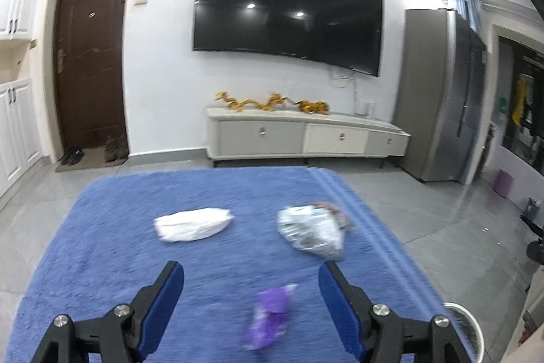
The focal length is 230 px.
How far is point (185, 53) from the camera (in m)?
1.258
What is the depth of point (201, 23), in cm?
110.3
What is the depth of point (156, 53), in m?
1.199
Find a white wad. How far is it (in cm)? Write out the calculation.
Pixel: (193, 226)
Edges: (155, 231), (232, 219)
Size in pixels = sqrt((232 - 155)**2 + (231 - 219)**2) = 78 px
Physical size ~ 11.5 cm
Distance from the camera = focal length * physical size / size in pixels = 230 * 11.5 / 78 = 33.9 cm
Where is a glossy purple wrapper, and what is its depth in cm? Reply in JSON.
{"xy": [269, 317], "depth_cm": 20.5}
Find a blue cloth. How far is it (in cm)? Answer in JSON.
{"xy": [113, 235], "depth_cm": 31.2}
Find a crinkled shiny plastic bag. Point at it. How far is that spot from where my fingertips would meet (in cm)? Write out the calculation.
Where the fingertips would meet: pixel (250, 262), depth ~ 13.1 cm
Crinkled shiny plastic bag: pixel (311, 232), depth ~ 30.2 cm
Forward = object depth - fingertip depth = 30.2 - 13.1 = 17.1 cm
Right of the fingertips ~ 8.1 cm
Down from the fingertips ~ 0.5 cm
Distance = sqrt(forward**2 + right**2 + down**2) = sqrt(17.1**2 + 8.1**2 + 0.5**2) = 18.9 cm
